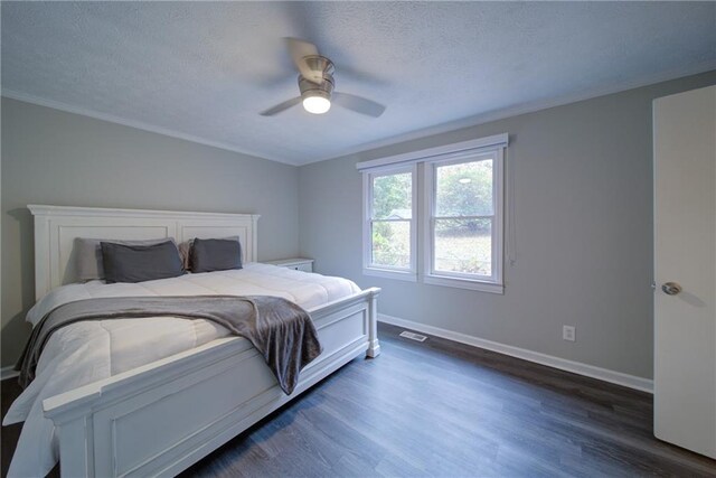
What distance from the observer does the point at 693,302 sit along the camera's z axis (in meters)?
1.54

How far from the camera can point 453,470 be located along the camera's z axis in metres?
1.44

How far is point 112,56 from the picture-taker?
1.80 metres

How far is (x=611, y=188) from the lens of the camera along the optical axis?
2197 millimetres

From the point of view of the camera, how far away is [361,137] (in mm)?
3379

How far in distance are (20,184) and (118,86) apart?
3.96 ft

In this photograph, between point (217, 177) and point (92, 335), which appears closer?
point (92, 335)

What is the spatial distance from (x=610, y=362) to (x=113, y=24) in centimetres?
408

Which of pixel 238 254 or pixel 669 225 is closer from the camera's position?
pixel 669 225

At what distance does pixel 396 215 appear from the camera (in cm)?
354

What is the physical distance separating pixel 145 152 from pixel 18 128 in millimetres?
880

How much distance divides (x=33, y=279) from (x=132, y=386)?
7.41 feet

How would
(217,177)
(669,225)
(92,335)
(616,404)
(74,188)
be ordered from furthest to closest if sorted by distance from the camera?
(217,177)
(74,188)
(616,404)
(669,225)
(92,335)

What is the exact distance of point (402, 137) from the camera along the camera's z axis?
11.0 feet

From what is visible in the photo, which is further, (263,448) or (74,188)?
(74,188)

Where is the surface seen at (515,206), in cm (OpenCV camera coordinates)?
(150, -31, 264)

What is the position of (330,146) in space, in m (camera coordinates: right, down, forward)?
(-0.37, -1.24, 3.70)

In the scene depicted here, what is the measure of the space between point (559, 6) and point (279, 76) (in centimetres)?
172

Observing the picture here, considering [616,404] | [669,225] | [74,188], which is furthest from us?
[74,188]

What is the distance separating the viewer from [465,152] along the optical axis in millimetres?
2879

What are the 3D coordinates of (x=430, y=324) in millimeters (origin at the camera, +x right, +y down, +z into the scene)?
(842, 993, 3225)

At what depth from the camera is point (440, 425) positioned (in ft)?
5.76

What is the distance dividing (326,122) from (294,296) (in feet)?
6.11
